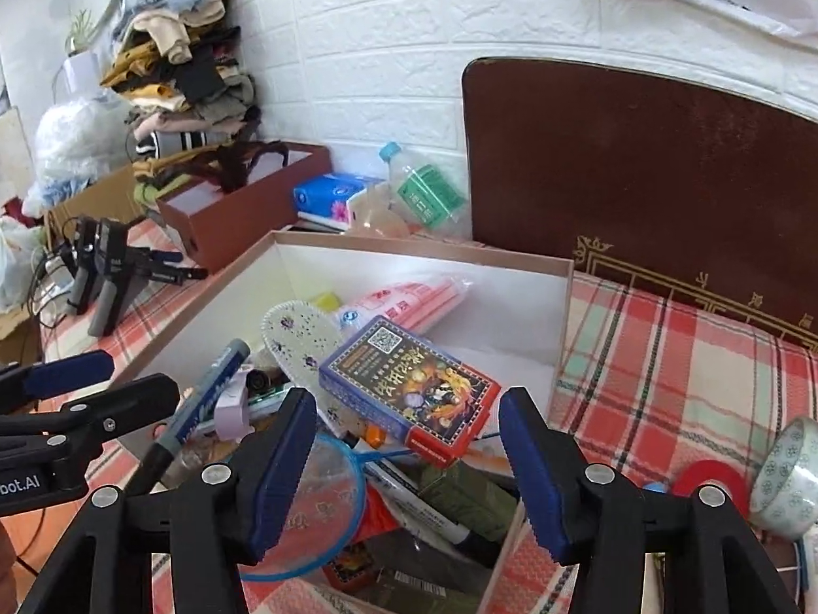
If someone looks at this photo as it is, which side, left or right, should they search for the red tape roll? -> Right
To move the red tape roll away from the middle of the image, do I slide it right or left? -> Right
